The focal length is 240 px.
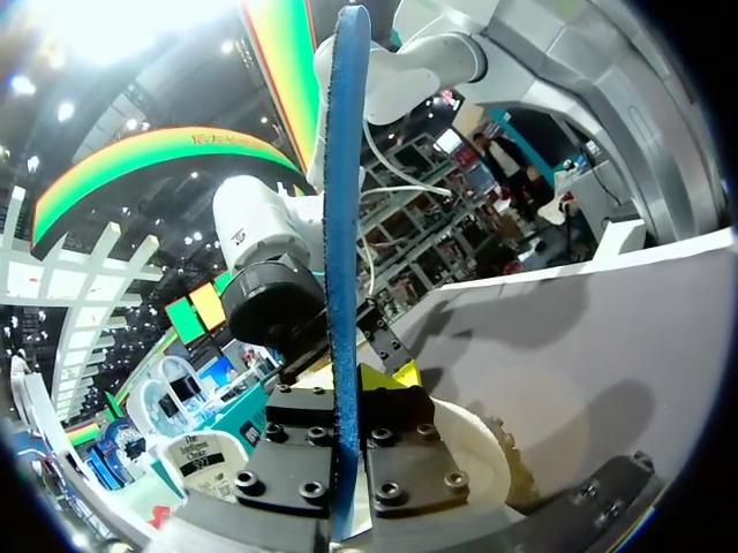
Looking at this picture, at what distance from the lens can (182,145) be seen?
2799 mm

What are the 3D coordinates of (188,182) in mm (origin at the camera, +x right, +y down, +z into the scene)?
(-3537, -1911, 3835)

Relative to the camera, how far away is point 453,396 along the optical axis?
25.7 centimetres

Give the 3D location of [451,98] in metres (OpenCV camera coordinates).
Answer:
(2.181, -4.261, 4.432)

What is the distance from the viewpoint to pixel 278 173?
16.592 feet

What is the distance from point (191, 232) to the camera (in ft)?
15.737

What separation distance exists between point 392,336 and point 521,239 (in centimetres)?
348.1

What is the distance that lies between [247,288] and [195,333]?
6.572 meters

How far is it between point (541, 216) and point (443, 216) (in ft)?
3.394

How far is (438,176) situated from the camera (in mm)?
2310

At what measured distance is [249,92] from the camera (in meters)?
3.330

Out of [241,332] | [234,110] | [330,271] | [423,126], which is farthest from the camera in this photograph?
[423,126]

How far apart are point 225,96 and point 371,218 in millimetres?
3838

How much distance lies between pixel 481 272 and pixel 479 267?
56 millimetres

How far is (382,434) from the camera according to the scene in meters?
0.064

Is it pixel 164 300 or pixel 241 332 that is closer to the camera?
pixel 241 332

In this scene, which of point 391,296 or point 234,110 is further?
point 234,110

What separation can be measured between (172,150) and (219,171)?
1.561 meters

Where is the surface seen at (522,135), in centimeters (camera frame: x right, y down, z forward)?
(76.8, -66.5, 82.3)

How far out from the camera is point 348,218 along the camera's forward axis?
0.183 feet

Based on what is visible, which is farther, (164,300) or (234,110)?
(164,300)

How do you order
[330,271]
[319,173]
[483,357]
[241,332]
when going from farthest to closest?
[319,173], [483,357], [241,332], [330,271]

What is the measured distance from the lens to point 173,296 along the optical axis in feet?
18.414
